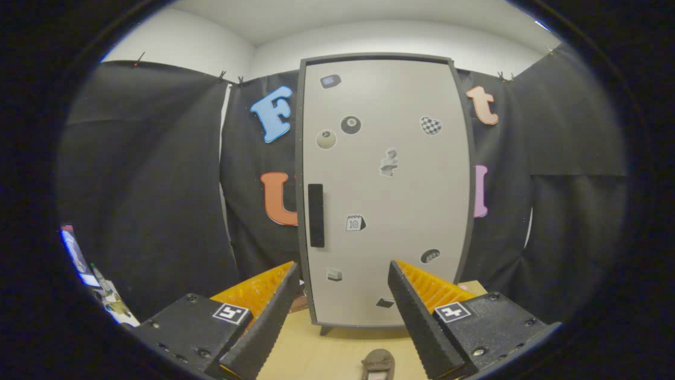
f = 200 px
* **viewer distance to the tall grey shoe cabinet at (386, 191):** 38.0cm
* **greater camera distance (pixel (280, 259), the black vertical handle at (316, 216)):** pixel (280, 259)
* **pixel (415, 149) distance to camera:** 36.4cm
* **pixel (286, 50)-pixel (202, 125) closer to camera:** pixel (202, 125)
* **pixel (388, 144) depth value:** 37.3cm
